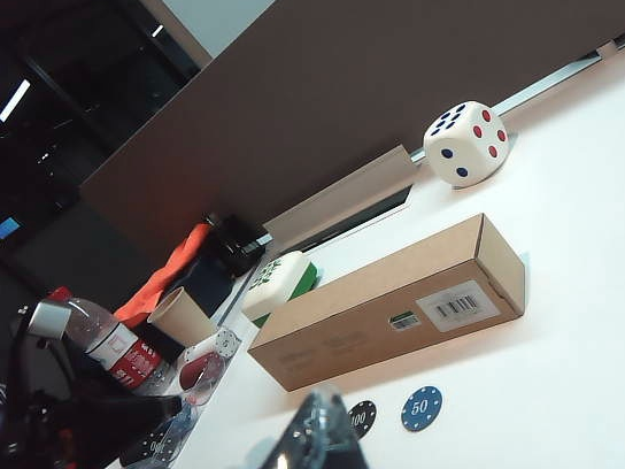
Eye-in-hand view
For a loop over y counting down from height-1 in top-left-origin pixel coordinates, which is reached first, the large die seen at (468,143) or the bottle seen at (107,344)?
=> The bottle
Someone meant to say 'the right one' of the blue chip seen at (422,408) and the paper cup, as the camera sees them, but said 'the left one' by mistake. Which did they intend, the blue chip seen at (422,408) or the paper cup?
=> The blue chip
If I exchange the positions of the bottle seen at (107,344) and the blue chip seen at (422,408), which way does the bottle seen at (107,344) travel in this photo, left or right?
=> Right
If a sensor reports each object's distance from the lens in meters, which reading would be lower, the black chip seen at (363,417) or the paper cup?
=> The black chip
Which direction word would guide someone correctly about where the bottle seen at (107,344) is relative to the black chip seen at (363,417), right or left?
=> Left
